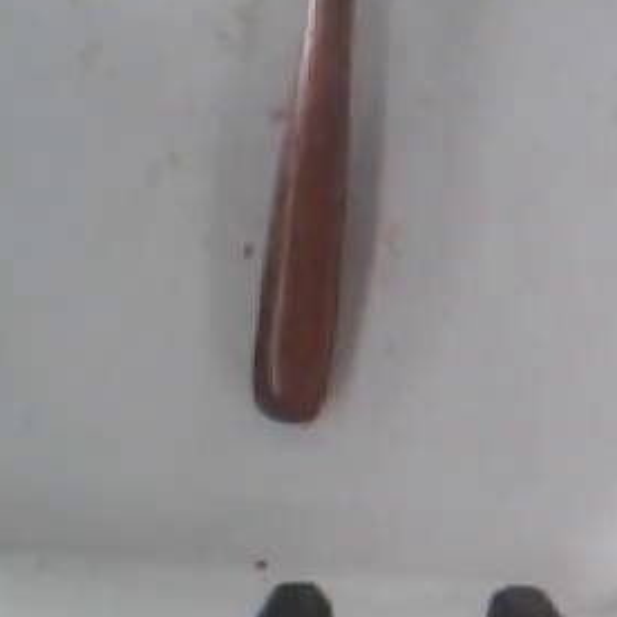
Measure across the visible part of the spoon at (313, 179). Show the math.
Real span ~ 1.3 cm
Edge pixels: (278, 175), (344, 183)
Apparent span = sqrt((344 - 278)**2 + (183 - 175)**2) = 66 px
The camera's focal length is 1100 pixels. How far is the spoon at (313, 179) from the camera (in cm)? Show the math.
Depth = focal length * real span / apparent span = 1100 * 1.3 / 66 = 21.7 cm
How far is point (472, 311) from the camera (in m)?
0.227
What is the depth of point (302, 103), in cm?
21.2
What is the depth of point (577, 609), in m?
0.248
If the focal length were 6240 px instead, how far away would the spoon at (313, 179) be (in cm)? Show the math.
Depth = focal length * real span / apparent span = 6240 * 1.3 / 66 = 122.9 cm
